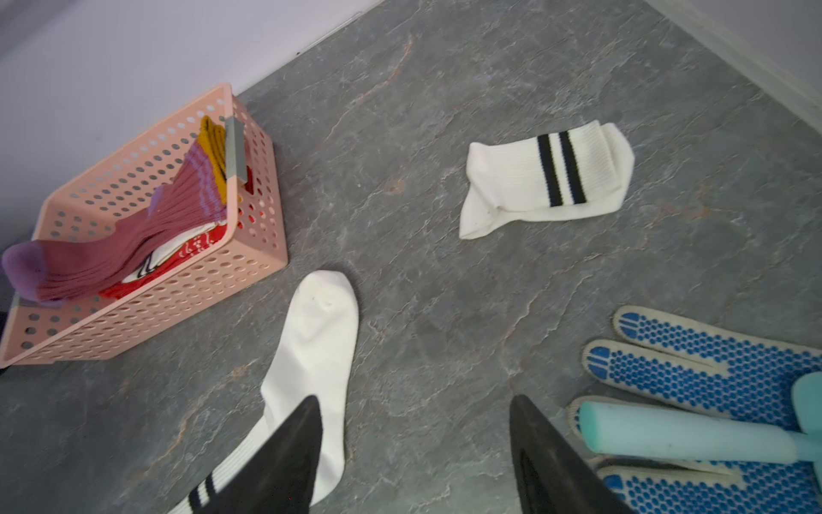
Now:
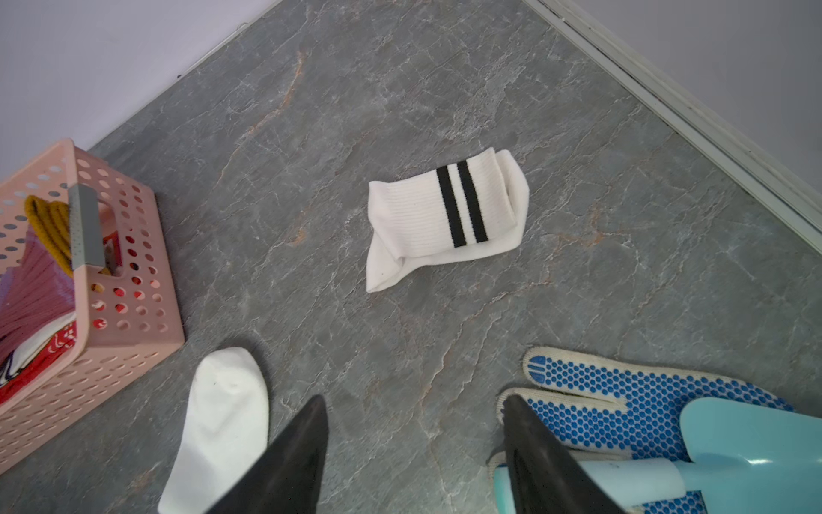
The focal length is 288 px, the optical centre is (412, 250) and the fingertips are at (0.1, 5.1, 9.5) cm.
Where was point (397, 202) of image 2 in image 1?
[496, 162]
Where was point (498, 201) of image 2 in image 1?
[601, 166]
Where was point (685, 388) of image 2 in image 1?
[799, 363]
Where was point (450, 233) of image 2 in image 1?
[547, 193]
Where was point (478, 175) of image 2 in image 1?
[579, 145]
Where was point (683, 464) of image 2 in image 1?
[795, 435]
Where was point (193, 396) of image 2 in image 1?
[293, 306]
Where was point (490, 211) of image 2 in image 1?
[591, 176]
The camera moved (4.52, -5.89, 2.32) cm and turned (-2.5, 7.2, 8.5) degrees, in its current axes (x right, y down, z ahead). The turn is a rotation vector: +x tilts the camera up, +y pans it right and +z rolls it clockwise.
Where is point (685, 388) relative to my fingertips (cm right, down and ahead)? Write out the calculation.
Match in image 1: (799, 363)
Lens distortion: small
Corrected for the turn = (799, 363) rotated by (2.5, -7.2, -8.5) degrees = (718, 287)
Shift in y = 287 − 388 = -101 px
Pixels from centre = 287 − 250 = 37 px
Depth = (focal length × move down − pixels from centre × move ahead) / shift = (288 × (-5.89) − 37 × 2.32) / (-101) = (-1696.32 − 85.84) / (-101) = -1782.16 / (-101) = 17.6 cm
Right of the camera ≈ 16.7 cm
Down from the camera ≈ 8.0 cm
From the fingertips = (right, down, depth) − fingertips = (16.7, 8.0, 17.6) − (0.1, 5.1, 9.5) = (16.6, 2.9, 8.1) cm
Between the fingers? no
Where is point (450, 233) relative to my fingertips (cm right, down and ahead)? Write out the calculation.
Match in image 1: (547, 193)
Lens distortion: small
Corrected for the turn = (547, 193) rotated by (2.5, -7.2, -8.5) degrees = (496, 167)
Shift in y = 167 − 233 = -66 px
Pixels from centre = 167 − 250 = -83 px
Depth = (focal length × move down − pixels from centre × move ahead) / shift = (288 × (-5.89) − (-83) × 2.32) / (-66) = (-1696.32 − (-192.56)) / (-66) = -1503.76 / (-66) = 22.8 cm
Right of the camera ≈ 3.0 cm
Down from the camera ≈ -1.2 cm
From the fingertips = (right, down, depth) − fingertips = (3.0, -1.2, 22.8) − (0.1, 5.1, 9.5) = (2.9, -6.3, 13.3) cm
Between the fingers? no
